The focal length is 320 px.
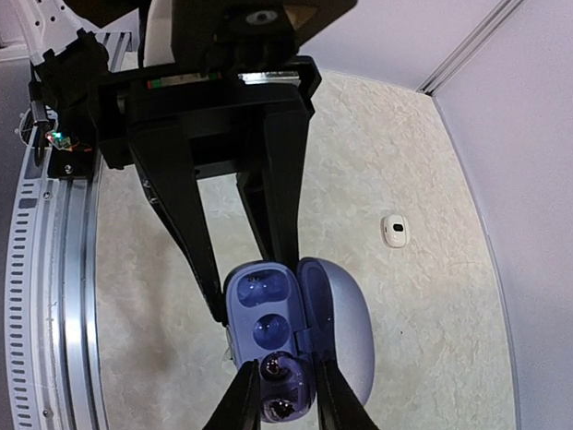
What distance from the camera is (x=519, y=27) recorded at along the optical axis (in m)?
0.464

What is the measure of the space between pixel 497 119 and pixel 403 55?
0.865ft

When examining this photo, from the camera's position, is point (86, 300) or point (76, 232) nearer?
point (86, 300)

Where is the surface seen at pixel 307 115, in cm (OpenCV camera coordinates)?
(0.9, -4.0, 12.3)

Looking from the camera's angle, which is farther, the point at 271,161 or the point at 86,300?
the point at 86,300

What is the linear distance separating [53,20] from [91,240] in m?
0.264

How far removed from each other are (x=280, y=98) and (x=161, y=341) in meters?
0.318

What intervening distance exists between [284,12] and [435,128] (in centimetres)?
71.6

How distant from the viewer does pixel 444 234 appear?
539 millimetres

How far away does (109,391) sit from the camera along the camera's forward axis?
0.281 m

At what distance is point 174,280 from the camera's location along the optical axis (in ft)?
1.180

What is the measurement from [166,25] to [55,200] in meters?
0.363

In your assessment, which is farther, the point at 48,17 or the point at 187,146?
the point at 48,17

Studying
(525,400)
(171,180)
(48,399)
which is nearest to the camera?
(171,180)

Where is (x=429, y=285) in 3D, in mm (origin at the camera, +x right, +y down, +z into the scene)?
(240, 119, 483)

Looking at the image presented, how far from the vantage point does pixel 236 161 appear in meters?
0.158

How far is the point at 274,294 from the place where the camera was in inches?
4.30

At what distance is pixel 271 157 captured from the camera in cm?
11.7

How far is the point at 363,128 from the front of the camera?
567mm

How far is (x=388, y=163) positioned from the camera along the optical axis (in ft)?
1.822

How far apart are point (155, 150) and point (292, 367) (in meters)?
0.089

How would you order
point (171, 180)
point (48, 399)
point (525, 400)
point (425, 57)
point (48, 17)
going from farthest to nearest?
point (425, 57) > point (525, 400) > point (48, 399) > point (48, 17) > point (171, 180)

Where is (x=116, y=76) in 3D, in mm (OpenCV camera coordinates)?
(-65, -53, 101)
